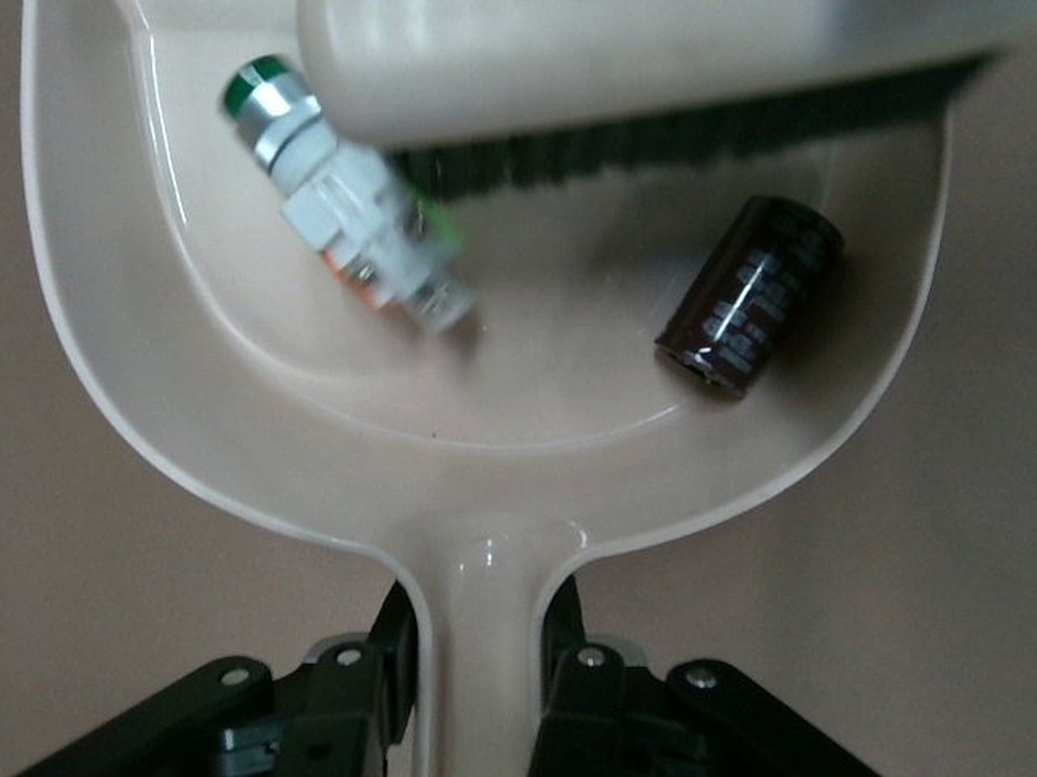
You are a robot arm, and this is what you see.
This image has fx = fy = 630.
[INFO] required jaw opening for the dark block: 1.2 inches
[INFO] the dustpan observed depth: 6.4 inches
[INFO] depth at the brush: 5.0 inches
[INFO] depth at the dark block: 6.9 inches
